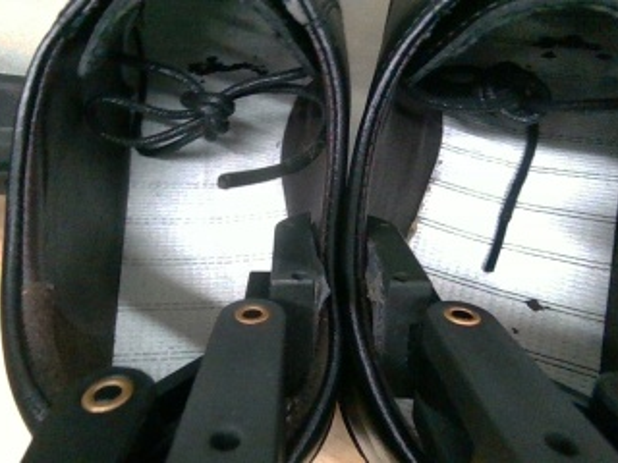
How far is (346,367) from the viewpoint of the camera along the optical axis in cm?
8.7

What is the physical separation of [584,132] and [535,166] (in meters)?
0.025

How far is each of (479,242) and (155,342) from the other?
14.5 centimetres

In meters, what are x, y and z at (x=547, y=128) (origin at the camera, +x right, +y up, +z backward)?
(0.106, 0.046, -0.190)

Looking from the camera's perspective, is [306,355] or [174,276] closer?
[306,355]

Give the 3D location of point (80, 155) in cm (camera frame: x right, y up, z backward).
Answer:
(-8.6, 2.9, -15.4)

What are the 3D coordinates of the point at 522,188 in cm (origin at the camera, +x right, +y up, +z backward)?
(9.4, 1.9, -18.8)

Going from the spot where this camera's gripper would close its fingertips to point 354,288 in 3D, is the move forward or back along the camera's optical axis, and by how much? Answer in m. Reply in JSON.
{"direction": "back", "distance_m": 0.025}

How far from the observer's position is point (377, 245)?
0.300 feet

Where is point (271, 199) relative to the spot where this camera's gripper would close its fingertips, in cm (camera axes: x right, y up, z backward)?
(-2.2, 2.1, -8.5)

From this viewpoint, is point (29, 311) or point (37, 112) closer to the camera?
point (29, 311)

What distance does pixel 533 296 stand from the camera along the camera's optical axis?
17.7 cm

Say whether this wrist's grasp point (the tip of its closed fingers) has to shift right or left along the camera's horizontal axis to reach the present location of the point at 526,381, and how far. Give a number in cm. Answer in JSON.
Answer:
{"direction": "right", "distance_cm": 2.6}

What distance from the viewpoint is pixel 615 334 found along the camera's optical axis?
0.547 feet

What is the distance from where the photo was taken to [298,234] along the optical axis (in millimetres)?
98

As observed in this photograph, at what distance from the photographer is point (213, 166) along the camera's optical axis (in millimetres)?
201

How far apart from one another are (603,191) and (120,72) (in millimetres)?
213

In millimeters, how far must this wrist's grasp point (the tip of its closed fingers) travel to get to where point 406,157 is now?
86

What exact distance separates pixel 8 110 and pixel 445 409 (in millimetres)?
171

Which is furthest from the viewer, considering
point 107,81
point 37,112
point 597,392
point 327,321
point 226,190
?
point 226,190

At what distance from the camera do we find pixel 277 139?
0.670 ft

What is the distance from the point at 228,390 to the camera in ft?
0.183

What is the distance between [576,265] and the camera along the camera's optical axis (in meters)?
0.179

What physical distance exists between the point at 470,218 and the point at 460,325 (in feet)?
0.417

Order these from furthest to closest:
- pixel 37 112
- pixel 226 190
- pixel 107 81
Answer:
pixel 226 190, pixel 107 81, pixel 37 112

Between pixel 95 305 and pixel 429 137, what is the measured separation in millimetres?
156

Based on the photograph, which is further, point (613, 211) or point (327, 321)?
point (613, 211)
